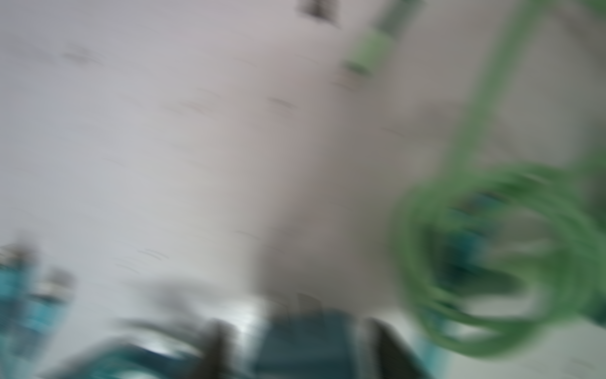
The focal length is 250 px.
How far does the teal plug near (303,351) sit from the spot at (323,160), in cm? 6.7 cm
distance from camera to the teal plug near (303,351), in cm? 9.0 cm
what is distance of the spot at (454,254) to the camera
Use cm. 9.3 cm
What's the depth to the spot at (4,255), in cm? 11.2 cm
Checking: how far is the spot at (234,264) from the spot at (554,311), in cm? 11.3 cm
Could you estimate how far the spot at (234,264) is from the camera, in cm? 10.9 cm
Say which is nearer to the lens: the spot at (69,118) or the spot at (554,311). the spot at (554,311)
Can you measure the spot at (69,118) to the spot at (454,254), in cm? 16.3 cm
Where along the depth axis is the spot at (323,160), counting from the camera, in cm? 10.1 cm
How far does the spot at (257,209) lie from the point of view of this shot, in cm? 10.6 cm
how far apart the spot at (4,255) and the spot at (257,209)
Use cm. 11.7 cm
